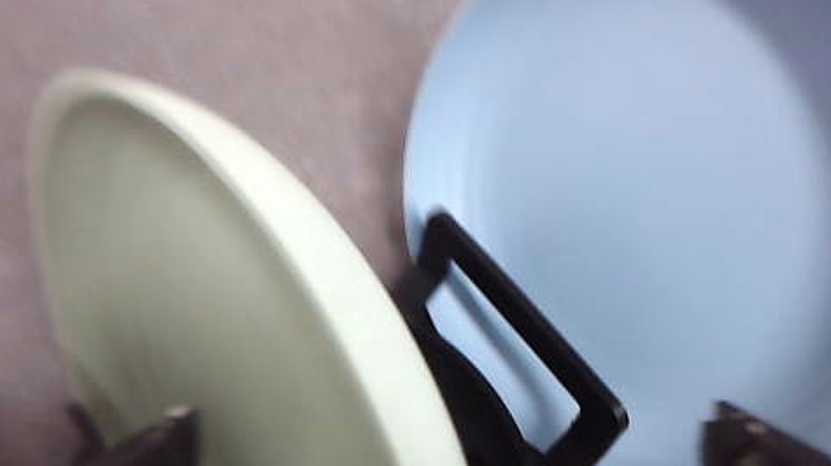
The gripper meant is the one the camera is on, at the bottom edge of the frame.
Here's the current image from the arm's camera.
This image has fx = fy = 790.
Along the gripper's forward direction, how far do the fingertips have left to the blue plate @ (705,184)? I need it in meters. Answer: 0.169 m
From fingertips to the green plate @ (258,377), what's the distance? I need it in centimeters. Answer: 7.7 cm
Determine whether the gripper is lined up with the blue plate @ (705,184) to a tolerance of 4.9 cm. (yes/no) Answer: No
